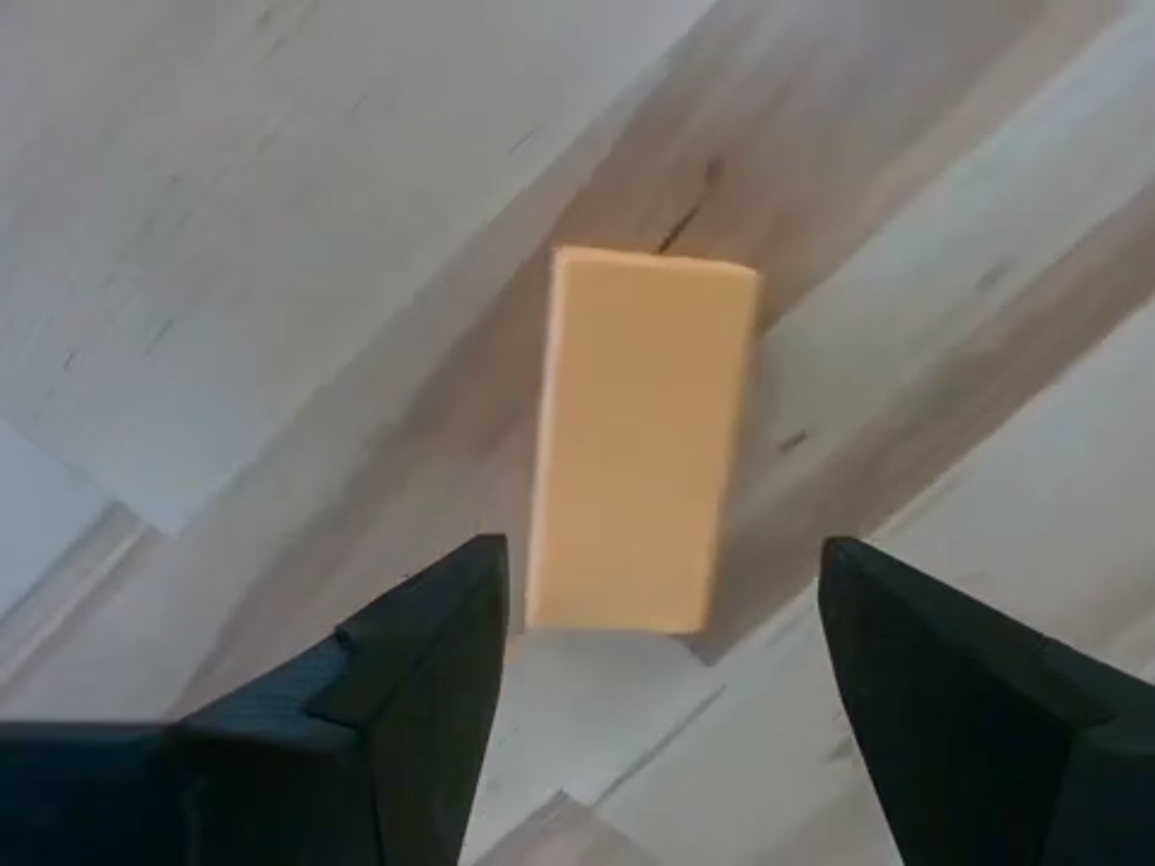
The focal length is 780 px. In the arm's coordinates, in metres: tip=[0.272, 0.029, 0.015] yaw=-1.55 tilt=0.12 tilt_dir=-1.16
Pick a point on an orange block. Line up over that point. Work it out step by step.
Orange block: pixel (643, 439)
Going straight down, the gripper lands at: (661, 532)
Offset right in the picture ≈ -0.004 m
Offset up in the picture ≈ 0.016 m
Picture right, in the arm's axes = (cos(yaw), sin(yaw)) = (cos(-1.55), sin(-1.55)) = (0.021, -1.000)
Picture up, in the arm's axes = (-sin(yaw), cos(yaw)) = (1.000, 0.021)
Move = offset right · picture right + offset up · picture up = -0.004 · (0.021, -1.000) + 0.016 · (1.000, 0.021) = (0.016, 0.004) m
Target = tip + move = (0.272, 0.029) + (0.016, 0.004) = (0.288, 0.033) m
Length of the move = √(0.016² + 0.004²) = 0.016 m
Lined up before moving (within 0.02 m)? 0.016 < 0.02, so yes
